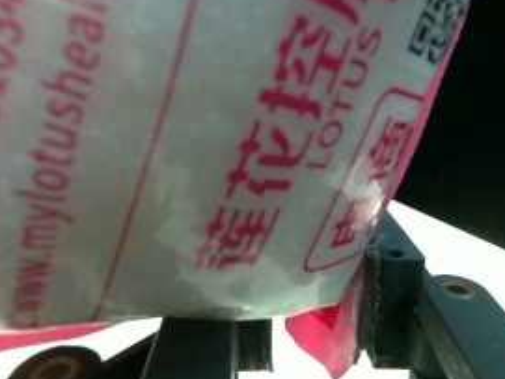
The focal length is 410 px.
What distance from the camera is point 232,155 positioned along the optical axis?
0.047m

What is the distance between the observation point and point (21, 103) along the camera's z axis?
0.130ft

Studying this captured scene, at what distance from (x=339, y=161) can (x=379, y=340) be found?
0.140 ft

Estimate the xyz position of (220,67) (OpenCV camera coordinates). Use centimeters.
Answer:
(-0.3, -1.2, 4.2)

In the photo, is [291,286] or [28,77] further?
[291,286]

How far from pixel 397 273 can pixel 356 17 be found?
0.154 ft

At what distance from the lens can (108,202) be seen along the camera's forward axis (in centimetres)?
4.6

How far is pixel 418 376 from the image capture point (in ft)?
0.240

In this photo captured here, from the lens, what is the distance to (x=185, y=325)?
0.063m

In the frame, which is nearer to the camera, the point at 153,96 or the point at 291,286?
the point at 153,96

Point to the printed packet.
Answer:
[157, 143]

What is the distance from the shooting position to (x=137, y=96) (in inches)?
1.62

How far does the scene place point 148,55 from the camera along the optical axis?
0.130ft

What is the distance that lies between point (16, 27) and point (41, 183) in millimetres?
15

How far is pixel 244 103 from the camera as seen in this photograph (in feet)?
0.145

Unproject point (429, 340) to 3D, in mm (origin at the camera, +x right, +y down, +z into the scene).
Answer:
(31, 26, 68)

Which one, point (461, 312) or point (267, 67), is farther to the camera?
point (461, 312)
